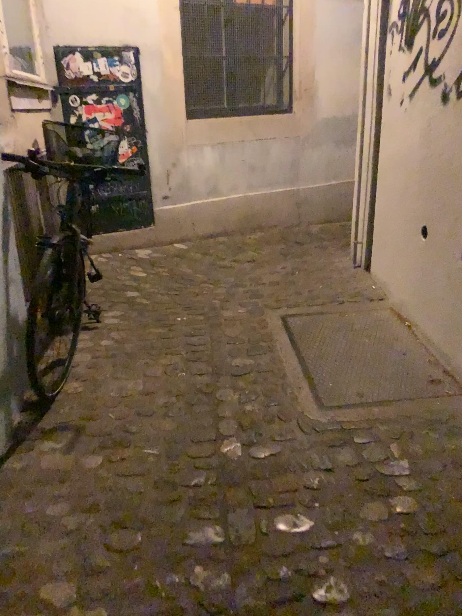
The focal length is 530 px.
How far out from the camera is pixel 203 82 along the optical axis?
407 cm

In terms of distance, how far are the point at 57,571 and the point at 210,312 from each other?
176 cm

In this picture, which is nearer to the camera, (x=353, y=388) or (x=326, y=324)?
(x=353, y=388)

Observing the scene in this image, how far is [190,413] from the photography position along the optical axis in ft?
7.20

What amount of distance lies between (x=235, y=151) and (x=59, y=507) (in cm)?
331

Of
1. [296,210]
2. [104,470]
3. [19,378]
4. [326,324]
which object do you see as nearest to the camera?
[104,470]

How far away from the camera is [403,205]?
111 inches

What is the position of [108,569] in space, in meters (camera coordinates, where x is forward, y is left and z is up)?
(1.52, 0.35, -0.75)

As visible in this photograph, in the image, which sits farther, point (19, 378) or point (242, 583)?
point (19, 378)

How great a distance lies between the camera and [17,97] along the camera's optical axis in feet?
8.94

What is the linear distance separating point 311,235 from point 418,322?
194 centimetres

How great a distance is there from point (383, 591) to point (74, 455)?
113 centimetres

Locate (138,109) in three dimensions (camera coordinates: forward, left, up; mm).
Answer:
(3725, 656, 1412)

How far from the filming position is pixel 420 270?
266cm

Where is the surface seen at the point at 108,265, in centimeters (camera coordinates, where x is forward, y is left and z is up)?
(374, 87, 30)

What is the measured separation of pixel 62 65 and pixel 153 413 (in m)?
2.49

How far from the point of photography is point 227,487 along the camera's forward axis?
5.94 feet

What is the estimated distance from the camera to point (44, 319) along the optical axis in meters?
2.15

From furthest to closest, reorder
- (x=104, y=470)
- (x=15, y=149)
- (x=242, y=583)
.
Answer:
(x=15, y=149) → (x=104, y=470) → (x=242, y=583)

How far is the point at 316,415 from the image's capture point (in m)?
2.13

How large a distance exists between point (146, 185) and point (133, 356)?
1788 mm

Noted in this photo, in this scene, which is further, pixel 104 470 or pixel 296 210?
pixel 296 210

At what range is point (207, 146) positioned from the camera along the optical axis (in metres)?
4.20
